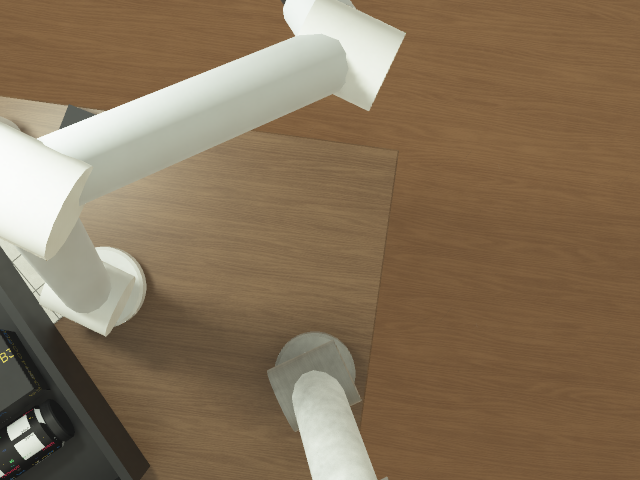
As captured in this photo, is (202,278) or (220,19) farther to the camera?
(220,19)

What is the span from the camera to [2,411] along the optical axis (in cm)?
148.2

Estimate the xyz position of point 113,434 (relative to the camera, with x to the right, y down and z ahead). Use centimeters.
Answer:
(-25.5, 24.0, 148.7)

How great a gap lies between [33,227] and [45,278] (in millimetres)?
303

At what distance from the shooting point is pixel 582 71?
2508mm

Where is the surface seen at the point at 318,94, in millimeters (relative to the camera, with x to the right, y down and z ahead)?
(-1, -128, 1063)

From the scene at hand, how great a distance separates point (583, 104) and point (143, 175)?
1707 mm

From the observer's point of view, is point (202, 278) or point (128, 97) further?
point (128, 97)

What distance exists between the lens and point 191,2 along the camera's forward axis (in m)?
2.508

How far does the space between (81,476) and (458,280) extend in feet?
3.757

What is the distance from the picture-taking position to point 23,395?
1476 millimetres

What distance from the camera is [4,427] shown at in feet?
4.977

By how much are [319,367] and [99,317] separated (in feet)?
0.861

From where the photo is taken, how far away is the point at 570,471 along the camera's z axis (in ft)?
8.233

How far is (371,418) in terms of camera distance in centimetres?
250.9

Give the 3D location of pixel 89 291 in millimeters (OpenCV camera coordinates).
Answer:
(-243, 54, 1271)

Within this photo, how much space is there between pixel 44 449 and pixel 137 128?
0.688 meters

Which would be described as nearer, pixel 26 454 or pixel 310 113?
pixel 26 454

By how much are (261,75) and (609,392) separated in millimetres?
1691

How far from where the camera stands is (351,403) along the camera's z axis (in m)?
1.389

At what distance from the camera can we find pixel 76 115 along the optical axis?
151.9 centimetres
